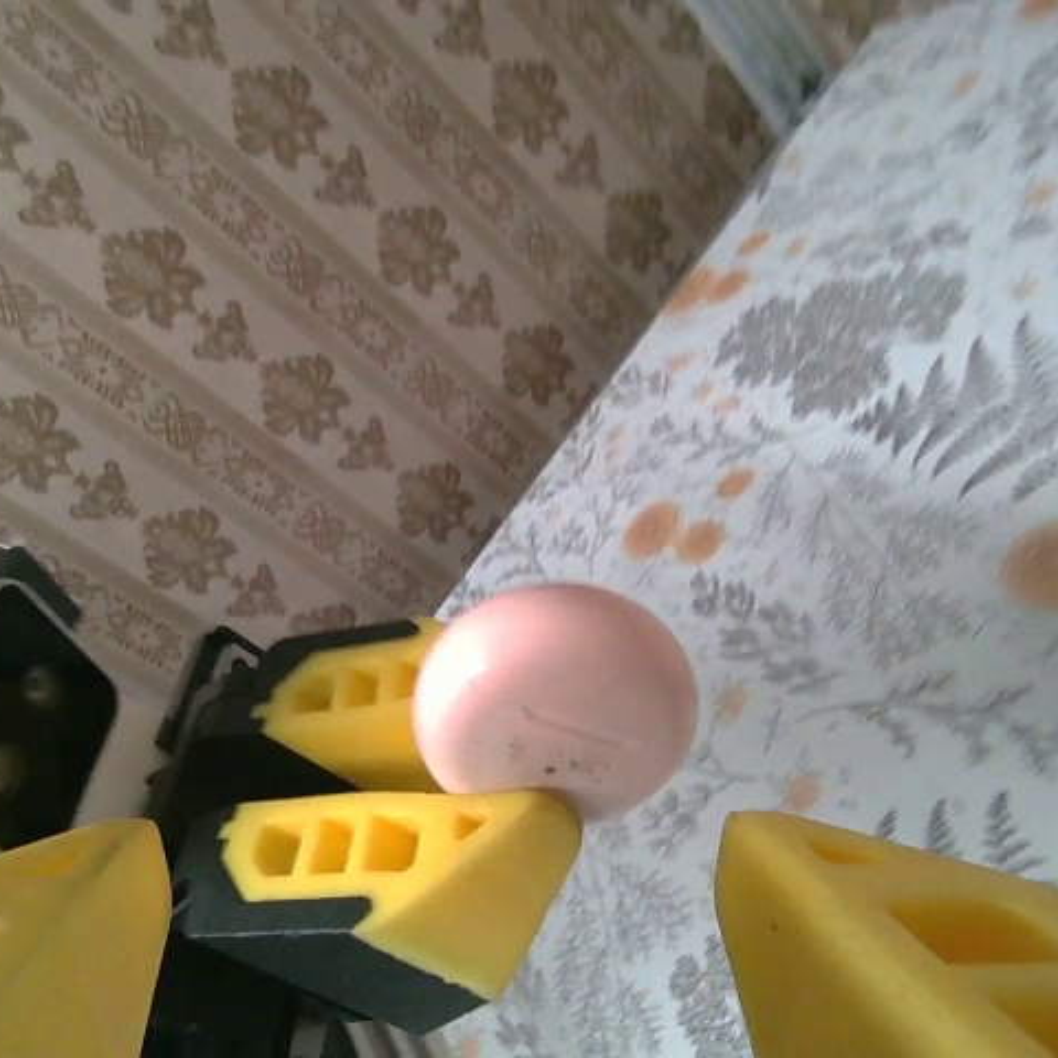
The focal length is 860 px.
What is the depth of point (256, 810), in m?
0.165
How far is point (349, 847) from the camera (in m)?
0.156
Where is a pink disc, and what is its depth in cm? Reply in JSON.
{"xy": [554, 688], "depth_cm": 13.7}
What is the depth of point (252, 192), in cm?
59.6
